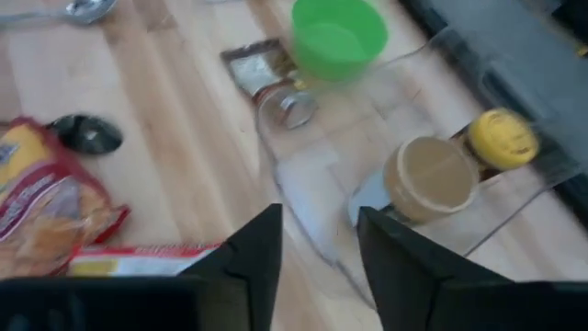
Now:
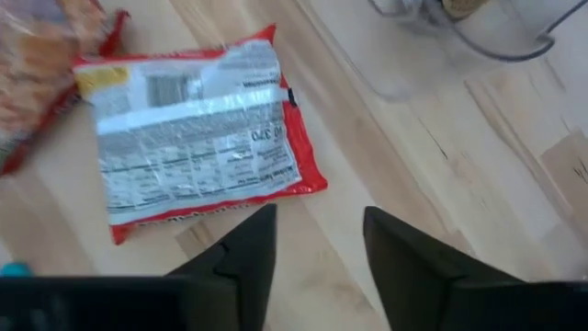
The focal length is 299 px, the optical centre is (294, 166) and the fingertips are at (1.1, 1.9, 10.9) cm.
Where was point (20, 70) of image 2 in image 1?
[25, 255]
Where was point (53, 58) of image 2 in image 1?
[58, 243]
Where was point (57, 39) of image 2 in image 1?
[66, 231]
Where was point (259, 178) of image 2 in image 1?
out of view
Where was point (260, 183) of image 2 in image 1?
out of view
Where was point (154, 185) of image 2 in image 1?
out of view
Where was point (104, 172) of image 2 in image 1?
out of view
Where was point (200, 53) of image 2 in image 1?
[180, 252]
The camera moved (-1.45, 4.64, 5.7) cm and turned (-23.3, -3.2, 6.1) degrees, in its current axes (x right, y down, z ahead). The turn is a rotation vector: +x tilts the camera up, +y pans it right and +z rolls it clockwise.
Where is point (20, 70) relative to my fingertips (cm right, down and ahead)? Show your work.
Match in image 1: (25, 255)
Lens distortion: small
Without the rotation = (25, 255) rotated by (23.3, 3.2, -6.1) degrees = (70, 154)
Parallax in y = 154 - 70 = 84 px
Pixels from centre = 154 - 166 = -12 px
Depth = (focal length · move down - pixels from centre · move ahead) / parallax = (299 · 4.64 - (-12) · 5.7) / 84 = (1387.36 - (-68.4)) / 84 = 1455.76 / 84 = 17.3 cm
Right of the camera ≈ -16.0 cm
Down from the camera ≈ -5.7 cm
From the fingertips = (right, down, depth) - fingertips = (-16.0, -5.7, 17.3) - (1.1, 1.9, 10.9) = (-17.1, -7.6, 6.4) cm
Would closing now pinch that exact spot? no
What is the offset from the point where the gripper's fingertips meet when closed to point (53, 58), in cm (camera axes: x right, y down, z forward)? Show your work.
Match in image 1: (58, 243)
Lens distortion: small
Without the rotation = (58, 243) rotated by (23.3, 3.2, -6.1) degrees = (94, 141)
Parallax in y = 141 - 58 = 83 px
Pixels from centre = 141 - 166 = -25 px
Depth = (focal length · move down - pixels from centre · move ahead) / parallax = (299 · 4.64 - (-25) · 5.7) / 83 = (1387.36 - (-142.5)) / 83 = 1529.86 / 83 = 18.4 cm
Right of the camera ≈ -15.0 cm
Down from the camera ≈ -6.8 cm
From the fingertips = (right, down, depth) - fingertips = (-15.0, -6.8, 18.4) - (1.1, 1.9, 10.9) = (-16.1, -8.7, 7.5) cm
Would closing now pinch that exact spot? no
